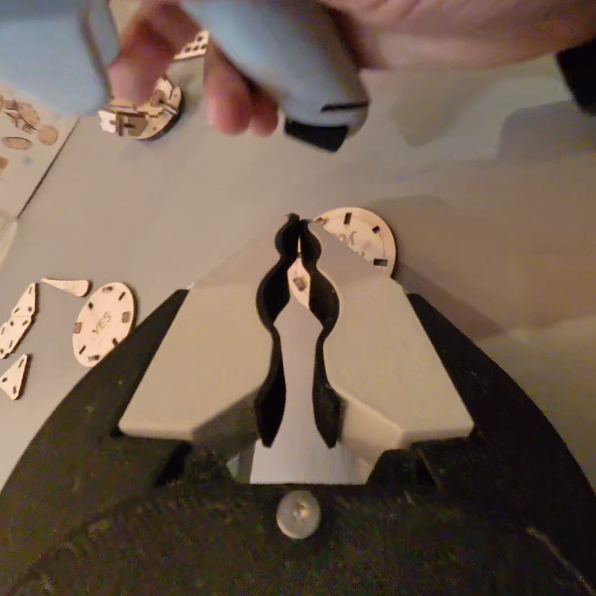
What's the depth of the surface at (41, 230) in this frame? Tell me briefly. The surface at (41, 230) sits 31.4 centimeters from the camera.
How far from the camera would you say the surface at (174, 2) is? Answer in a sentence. The range from the camera to the surface at (174, 2) is 11.5 centimeters.
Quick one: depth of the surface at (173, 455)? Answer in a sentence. The camera is separated from the surface at (173, 455) by 6.5 centimeters.
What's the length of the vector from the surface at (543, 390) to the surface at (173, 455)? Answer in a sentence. The segment joining the surface at (543, 390) and the surface at (173, 455) has a length of 11.7 centimeters.
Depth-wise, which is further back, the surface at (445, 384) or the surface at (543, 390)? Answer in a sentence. Of the surface at (445, 384) and the surface at (543, 390), the one with the larger depth is the surface at (543, 390).
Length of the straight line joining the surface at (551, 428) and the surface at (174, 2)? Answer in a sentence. The surface at (551, 428) and the surface at (174, 2) are 15.6 centimeters apart.
